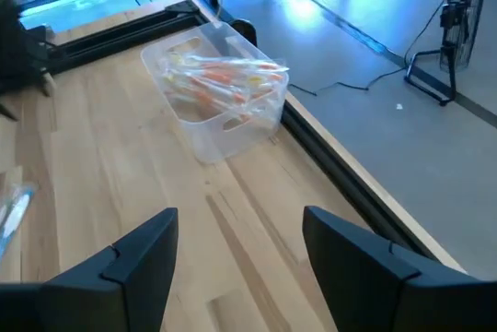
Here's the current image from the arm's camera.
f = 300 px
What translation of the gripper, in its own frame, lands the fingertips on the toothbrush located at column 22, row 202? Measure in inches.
left by 10.4 in / down by 4.8 in / forward by 9.6 in

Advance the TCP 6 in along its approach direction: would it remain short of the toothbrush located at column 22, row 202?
yes

